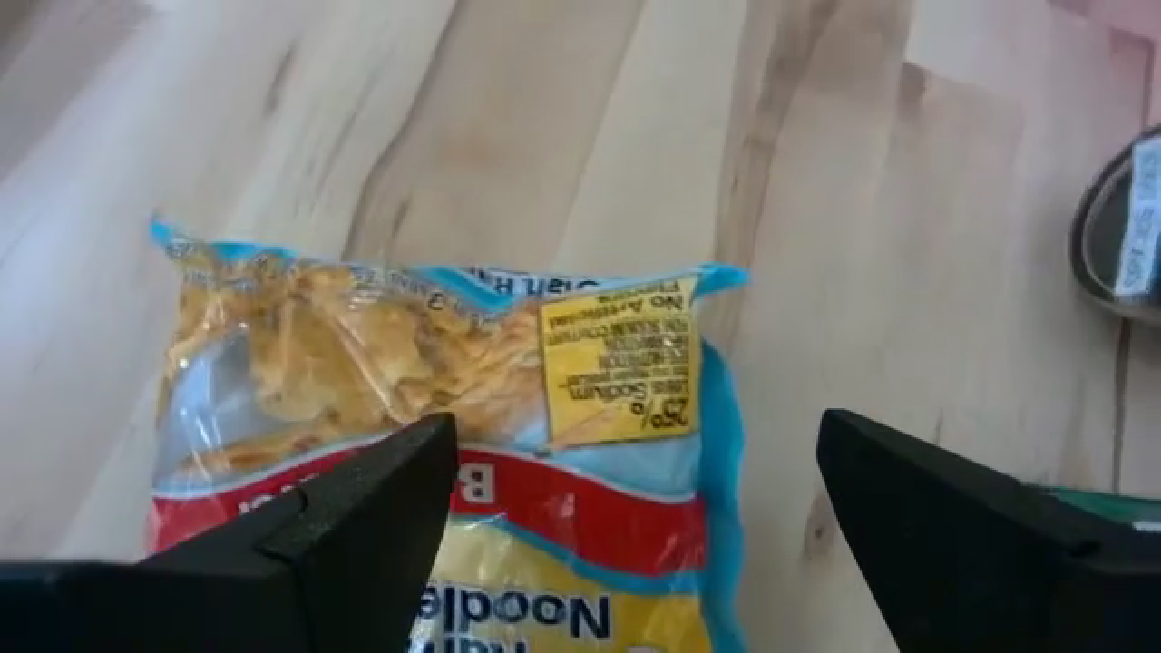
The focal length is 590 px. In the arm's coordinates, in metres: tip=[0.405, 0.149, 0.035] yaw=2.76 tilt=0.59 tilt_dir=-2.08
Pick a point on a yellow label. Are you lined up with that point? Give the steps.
Yellow label: pixel (621, 365)
Where the gripper would land: (636, 436)
Gap right in the picture ≈ -0.003 m
Gap up in the picture ≈ 0.014 m
Picture right, in the arm's axes = (cos(yaw), sin(yaw)) = (cos(2.76), sin(2.76)) = (-0.928, 0.372)
Picture up, in the arm's axes = (-sin(yaw), cos(yaw)) = (-0.372, -0.928)
Move = gap right · picture right + gap up · picture up = -0.003 · (-0.928, 0.372) + 0.014 · (-0.372, -0.928) = (-0.002, -0.014) m
Target = tip + move = (0.405, 0.149) + (-0.002, -0.014) = (0.403, 0.135) m
Length of the move = √((-0.002)² + (-0.014)²) = 0.014 m
Lined up (within 0.02 m)? 0.014 < 0.02, so yes
